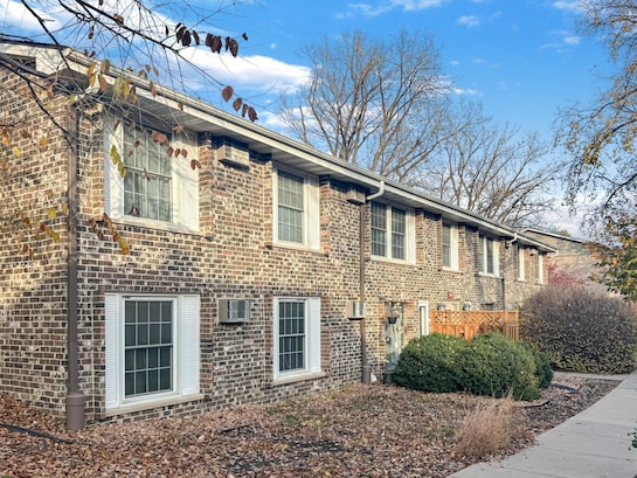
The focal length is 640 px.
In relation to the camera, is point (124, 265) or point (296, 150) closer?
point (124, 265)

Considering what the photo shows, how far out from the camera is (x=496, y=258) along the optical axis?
24208 millimetres

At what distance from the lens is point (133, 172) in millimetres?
9611

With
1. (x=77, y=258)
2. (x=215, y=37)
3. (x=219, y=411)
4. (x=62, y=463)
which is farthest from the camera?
(x=219, y=411)

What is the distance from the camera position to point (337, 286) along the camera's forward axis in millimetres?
13967

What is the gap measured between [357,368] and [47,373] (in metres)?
7.60

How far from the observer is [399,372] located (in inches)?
566

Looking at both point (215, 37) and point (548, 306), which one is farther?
point (548, 306)

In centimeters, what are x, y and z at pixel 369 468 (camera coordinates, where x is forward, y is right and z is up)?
(738, 60, -268)

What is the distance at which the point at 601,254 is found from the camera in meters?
23.1

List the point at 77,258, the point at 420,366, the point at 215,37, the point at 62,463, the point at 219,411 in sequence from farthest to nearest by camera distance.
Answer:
1. the point at 420,366
2. the point at 219,411
3. the point at 77,258
4. the point at 62,463
5. the point at 215,37

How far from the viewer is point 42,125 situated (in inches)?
351

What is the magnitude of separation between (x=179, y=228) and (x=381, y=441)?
14.8 feet

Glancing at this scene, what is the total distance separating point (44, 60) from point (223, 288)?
14.7 ft

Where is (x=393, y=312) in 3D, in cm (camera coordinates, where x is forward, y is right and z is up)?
(1644, 194, -191)

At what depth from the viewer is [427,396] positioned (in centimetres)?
1297

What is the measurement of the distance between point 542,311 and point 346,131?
819 inches

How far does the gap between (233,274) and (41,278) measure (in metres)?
3.31

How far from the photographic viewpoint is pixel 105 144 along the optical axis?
356 inches

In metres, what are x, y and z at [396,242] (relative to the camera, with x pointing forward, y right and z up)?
(17.02, 2.09, -0.10)

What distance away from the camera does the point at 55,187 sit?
874cm

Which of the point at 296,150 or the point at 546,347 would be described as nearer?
the point at 296,150

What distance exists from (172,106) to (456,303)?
12.8 metres
